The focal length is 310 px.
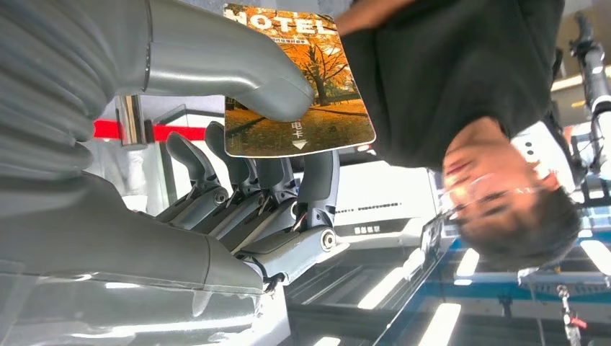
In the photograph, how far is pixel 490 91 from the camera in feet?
1.809

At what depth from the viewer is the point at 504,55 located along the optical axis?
0.543m

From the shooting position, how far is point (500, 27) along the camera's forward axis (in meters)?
0.536

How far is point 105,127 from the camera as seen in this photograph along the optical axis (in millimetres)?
787

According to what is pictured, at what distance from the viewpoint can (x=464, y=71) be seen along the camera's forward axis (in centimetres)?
54.8

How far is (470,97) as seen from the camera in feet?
1.829
